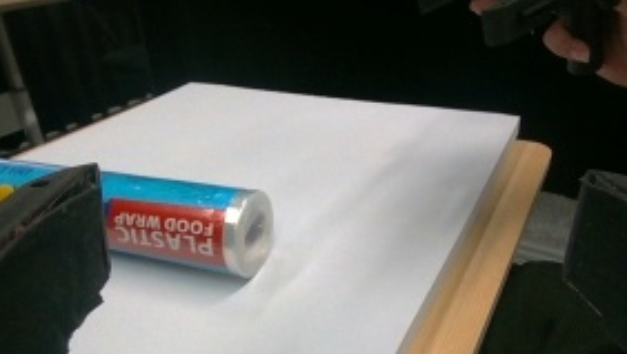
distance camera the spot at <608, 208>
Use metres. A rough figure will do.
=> The camera is 0.09 metres from the spot at <608, 208>.
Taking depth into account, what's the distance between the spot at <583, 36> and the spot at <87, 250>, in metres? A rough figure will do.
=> Just about 0.38 metres.
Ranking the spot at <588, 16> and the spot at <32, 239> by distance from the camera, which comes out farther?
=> The spot at <588, 16> is more distant.
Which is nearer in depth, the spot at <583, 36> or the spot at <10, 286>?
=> The closer one is the spot at <10, 286>.
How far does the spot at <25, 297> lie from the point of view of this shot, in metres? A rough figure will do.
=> About 0.07 metres from the camera.
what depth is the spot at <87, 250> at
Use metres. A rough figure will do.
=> Approximately 0.08 metres.
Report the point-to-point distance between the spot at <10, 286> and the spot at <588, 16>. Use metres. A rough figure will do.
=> About 0.39 metres, straight-line.
